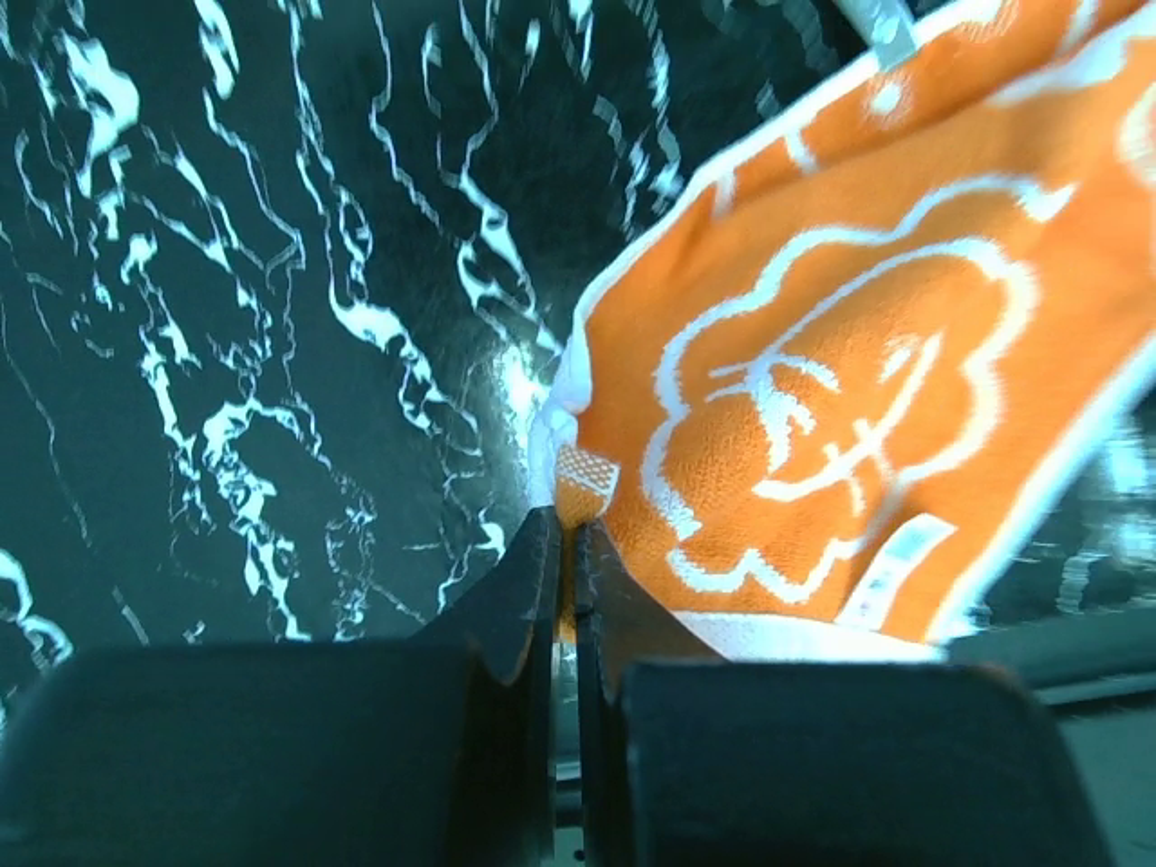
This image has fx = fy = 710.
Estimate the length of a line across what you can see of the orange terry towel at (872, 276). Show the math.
Actual span ≈ 17.0 cm
Edge pixels: (716, 158), (1094, 446)
Apparent span = √((1094 − 716)² + (446 − 158)²) = 475 px
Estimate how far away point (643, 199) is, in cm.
25.8
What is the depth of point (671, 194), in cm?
25.6
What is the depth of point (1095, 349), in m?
0.240
